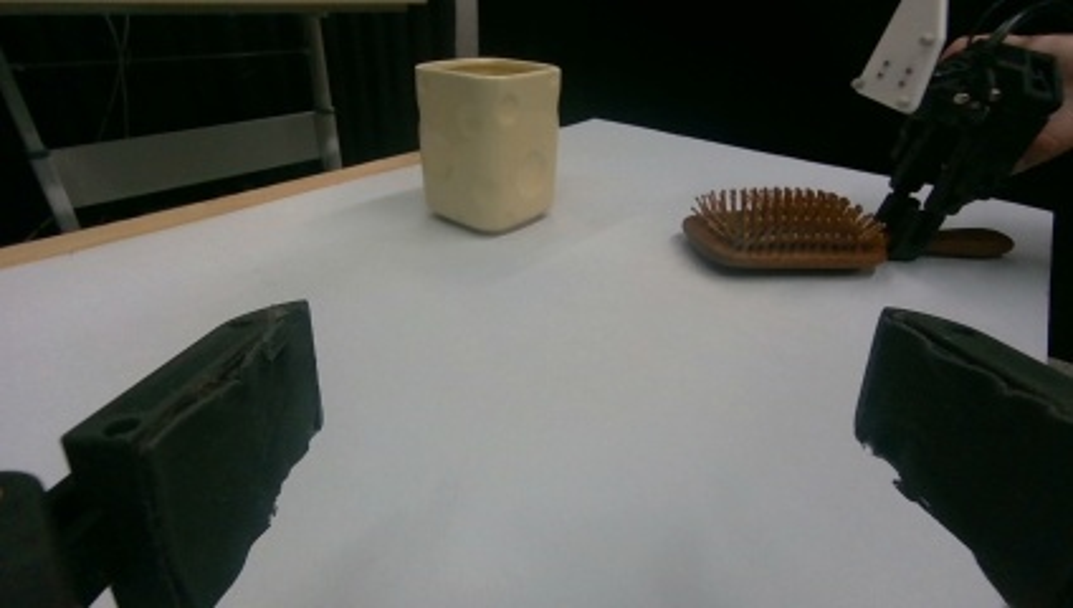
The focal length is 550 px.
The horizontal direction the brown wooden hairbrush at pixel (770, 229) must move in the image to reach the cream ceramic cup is left.
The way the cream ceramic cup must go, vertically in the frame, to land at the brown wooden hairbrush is down.
